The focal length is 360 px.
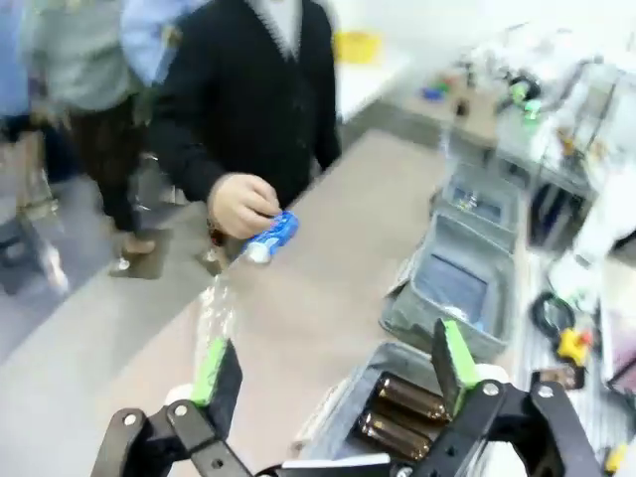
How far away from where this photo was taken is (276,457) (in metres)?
0.451

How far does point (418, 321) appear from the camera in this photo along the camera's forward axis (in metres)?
0.587

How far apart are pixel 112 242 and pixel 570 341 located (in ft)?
7.079

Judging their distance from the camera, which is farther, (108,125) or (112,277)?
(112,277)

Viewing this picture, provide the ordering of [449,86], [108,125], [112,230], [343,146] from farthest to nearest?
[343,146]
[449,86]
[112,230]
[108,125]

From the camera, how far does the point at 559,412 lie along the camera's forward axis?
0.075m

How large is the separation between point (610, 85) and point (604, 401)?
2.297 metres

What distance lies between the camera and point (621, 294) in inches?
35.49

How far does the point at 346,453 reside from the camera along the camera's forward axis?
466mm

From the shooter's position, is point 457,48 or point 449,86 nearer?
point 449,86

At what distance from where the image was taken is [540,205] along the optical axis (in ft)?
7.587

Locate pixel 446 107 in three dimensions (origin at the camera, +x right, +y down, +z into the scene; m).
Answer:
(0.809, -0.863, 2.073)

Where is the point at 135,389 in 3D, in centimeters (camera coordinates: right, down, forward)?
(-28.7, 22.7, 48.4)

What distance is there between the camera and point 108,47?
951 mm

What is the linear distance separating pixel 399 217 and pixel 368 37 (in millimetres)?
1819

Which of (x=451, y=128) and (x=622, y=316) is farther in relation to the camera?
(x=451, y=128)

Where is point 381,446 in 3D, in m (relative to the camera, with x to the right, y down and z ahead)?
(0.089, 0.288, 0.452)

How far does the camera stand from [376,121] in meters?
3.380

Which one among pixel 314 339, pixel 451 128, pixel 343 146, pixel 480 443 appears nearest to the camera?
pixel 480 443

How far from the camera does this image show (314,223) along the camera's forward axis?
0.838 metres

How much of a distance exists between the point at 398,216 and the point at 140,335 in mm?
1261

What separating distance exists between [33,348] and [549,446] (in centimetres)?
190.4

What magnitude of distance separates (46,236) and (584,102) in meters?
3.745
